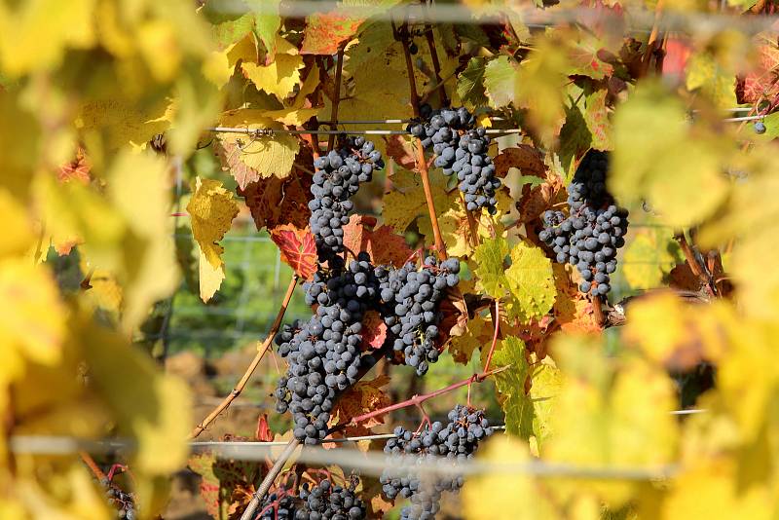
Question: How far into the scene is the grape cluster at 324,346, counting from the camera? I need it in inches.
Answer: About 46.2in.

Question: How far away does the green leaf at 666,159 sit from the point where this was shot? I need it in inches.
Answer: It's about 26.9in away.

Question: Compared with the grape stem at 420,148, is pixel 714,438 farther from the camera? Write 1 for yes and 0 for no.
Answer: 0

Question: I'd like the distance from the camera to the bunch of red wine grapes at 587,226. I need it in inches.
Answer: It's roughly 47.3in from the lens.

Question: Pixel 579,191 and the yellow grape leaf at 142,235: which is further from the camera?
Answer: Pixel 579,191 is deeper.

